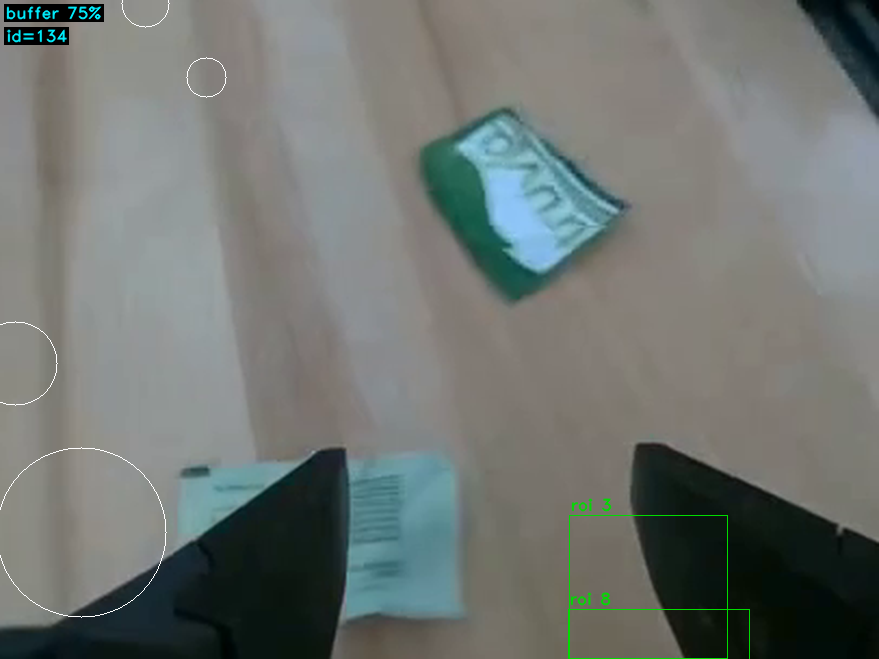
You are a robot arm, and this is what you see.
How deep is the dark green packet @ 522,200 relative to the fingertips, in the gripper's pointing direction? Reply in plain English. The axial distance from the jaws to the dark green packet @ 522,200 is 9.0 centimetres.
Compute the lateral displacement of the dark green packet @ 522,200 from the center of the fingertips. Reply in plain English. To be in line with the dark green packet @ 522,200, the fingertips should slide 1.6 centimetres right.
